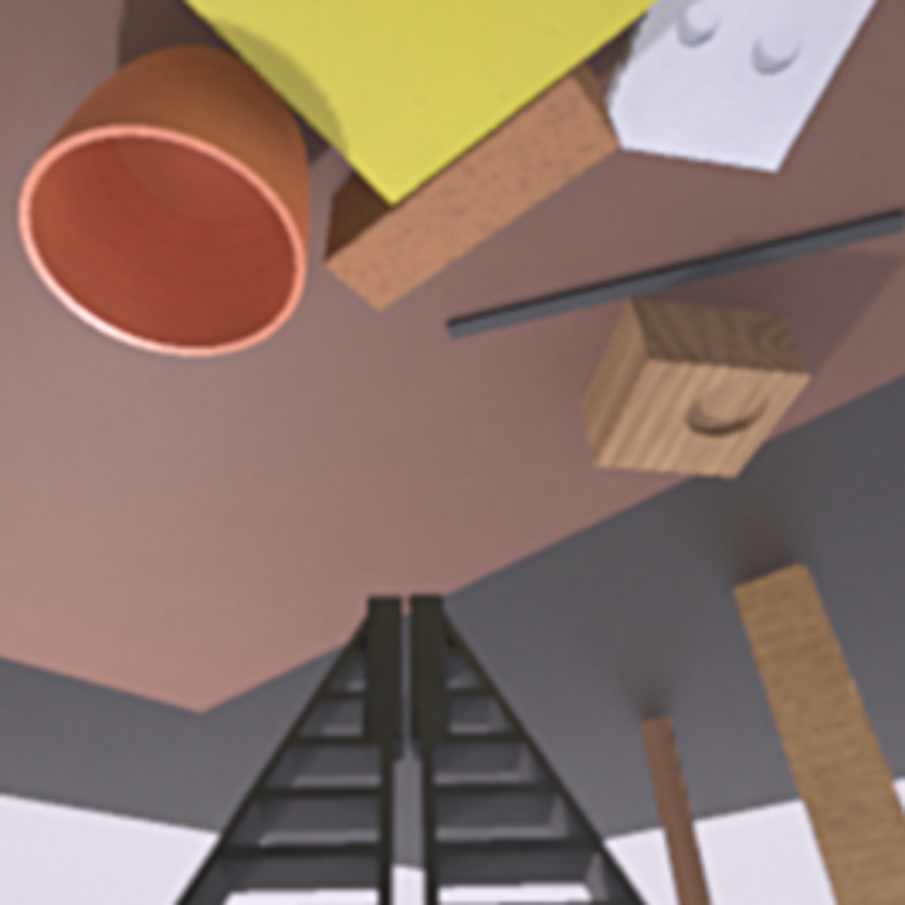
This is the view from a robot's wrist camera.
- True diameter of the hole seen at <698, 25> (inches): 0.6
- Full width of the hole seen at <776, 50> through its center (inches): 0.7
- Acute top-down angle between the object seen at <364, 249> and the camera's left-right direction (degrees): 39
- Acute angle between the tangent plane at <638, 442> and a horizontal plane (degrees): 0
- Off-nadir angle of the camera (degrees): 52
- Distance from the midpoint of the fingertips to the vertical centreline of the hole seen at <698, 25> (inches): 4.1
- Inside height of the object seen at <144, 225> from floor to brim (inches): 2.7
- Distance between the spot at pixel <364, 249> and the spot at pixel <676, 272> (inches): 5.9
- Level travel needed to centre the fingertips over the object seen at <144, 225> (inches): 3.1
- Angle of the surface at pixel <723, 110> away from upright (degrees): 90
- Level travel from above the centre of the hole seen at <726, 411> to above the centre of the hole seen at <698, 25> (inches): 6.6
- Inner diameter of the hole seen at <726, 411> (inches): 1.5
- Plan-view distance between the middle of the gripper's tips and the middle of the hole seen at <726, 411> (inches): 7.9
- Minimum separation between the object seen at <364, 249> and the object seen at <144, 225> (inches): 0.4
